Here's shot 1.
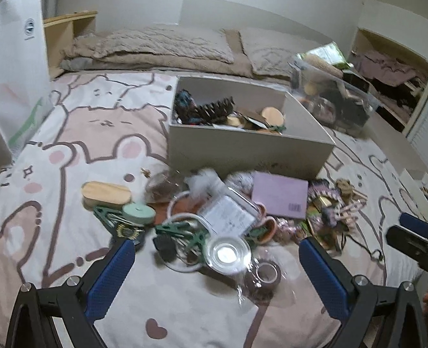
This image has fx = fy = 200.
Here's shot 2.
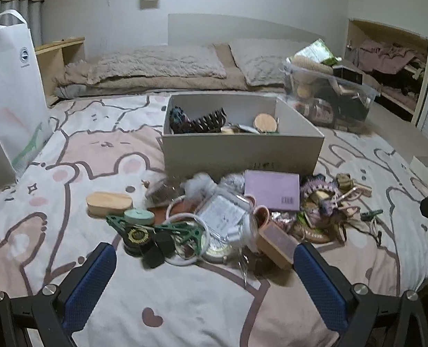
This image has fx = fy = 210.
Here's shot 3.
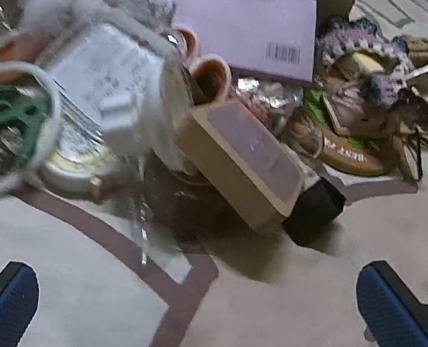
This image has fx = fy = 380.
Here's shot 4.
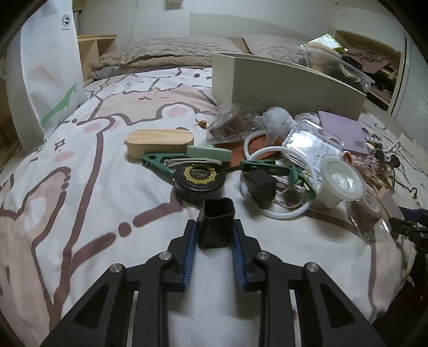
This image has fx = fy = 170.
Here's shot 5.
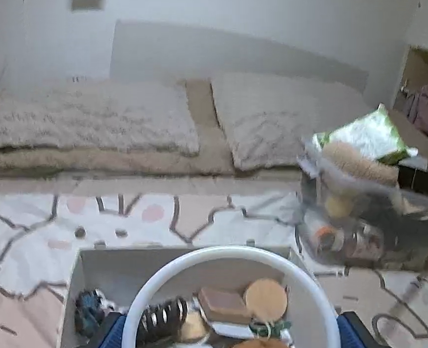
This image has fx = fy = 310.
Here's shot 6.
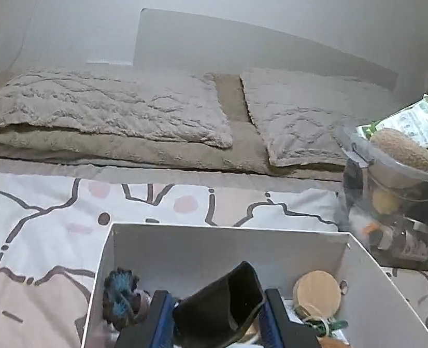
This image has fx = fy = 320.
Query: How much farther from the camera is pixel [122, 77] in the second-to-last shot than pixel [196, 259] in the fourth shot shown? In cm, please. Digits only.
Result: 101.4
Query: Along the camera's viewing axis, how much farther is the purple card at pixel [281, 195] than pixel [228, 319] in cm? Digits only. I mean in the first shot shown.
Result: 11.1
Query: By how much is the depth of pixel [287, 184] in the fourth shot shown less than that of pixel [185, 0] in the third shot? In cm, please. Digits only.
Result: 8.6
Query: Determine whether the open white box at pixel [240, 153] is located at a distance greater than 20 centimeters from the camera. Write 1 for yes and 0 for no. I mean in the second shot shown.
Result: 1
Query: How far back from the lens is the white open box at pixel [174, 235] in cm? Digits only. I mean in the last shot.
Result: 35.7
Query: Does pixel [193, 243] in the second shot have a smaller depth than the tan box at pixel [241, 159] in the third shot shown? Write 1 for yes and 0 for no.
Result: 0
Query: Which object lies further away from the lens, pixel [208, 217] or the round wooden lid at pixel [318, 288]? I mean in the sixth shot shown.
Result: pixel [208, 217]
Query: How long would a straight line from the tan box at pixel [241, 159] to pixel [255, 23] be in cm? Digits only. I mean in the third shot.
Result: 11.8
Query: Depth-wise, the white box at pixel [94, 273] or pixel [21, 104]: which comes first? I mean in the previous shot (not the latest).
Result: white box at pixel [94, 273]
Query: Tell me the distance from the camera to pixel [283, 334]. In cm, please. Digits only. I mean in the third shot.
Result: 16.8
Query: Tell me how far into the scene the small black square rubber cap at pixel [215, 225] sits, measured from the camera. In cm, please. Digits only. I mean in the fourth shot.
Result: 10.4
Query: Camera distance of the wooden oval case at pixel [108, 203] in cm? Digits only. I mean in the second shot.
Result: 32.9
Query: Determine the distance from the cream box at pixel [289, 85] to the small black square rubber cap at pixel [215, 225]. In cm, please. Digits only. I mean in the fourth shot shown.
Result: 22.9
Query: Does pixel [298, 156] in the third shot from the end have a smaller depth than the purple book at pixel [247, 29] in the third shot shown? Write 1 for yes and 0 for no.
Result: 1
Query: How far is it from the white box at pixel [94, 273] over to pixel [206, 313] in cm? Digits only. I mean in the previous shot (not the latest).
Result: 16.5
